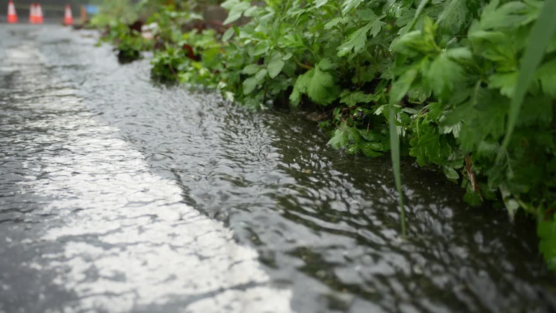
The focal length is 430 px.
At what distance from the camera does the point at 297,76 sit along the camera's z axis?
2.74 meters

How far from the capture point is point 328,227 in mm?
1284

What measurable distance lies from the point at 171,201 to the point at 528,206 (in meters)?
1.09

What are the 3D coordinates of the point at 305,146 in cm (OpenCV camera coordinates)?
(13, -5, 201)

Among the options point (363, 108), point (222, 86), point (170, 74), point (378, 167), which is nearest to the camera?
point (378, 167)

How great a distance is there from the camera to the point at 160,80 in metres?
3.85

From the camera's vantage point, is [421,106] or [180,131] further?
[180,131]

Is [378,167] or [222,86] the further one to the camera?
[222,86]

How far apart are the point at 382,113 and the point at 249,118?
0.91 metres

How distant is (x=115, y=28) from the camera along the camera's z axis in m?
6.58

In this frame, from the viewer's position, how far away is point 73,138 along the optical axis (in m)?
2.11

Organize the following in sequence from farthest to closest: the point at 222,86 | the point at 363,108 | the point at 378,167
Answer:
the point at 222,86 > the point at 363,108 > the point at 378,167

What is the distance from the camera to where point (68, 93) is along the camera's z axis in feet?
10.3

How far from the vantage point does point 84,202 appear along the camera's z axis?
145 centimetres

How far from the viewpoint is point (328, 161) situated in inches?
71.6

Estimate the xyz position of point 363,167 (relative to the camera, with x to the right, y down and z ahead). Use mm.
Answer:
(345, 43, 1751)

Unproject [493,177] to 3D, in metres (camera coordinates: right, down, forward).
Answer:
(0.64, 0.06, 1.28)

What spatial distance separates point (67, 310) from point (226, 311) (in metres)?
0.36

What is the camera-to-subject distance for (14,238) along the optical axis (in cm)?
124

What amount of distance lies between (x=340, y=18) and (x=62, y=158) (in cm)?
136

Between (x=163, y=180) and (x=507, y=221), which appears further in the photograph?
(x=163, y=180)

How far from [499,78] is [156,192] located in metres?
1.13

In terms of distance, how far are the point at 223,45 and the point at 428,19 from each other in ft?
12.8
